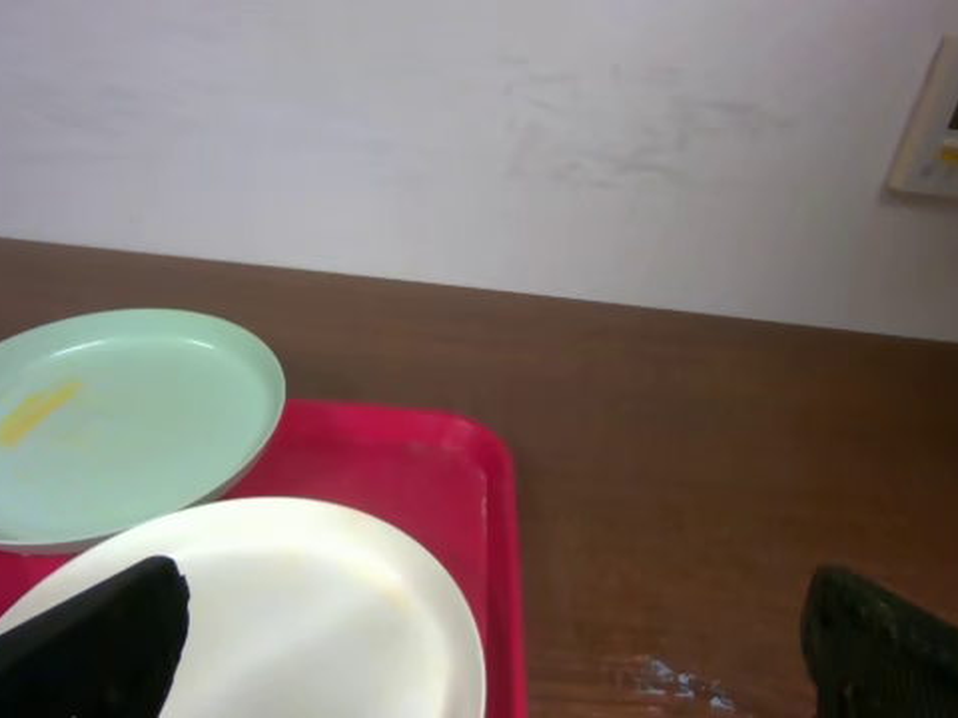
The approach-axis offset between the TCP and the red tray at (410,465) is 24.7 centimetres.
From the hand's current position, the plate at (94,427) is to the left.
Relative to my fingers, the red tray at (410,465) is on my left.
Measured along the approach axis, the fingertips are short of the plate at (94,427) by 23.9 centimetres.
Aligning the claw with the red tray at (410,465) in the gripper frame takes 4.9 centimetres left and 14.5 centimetres down.
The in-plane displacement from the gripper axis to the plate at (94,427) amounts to 22.5 centimetres left and 11.6 centimetres down.
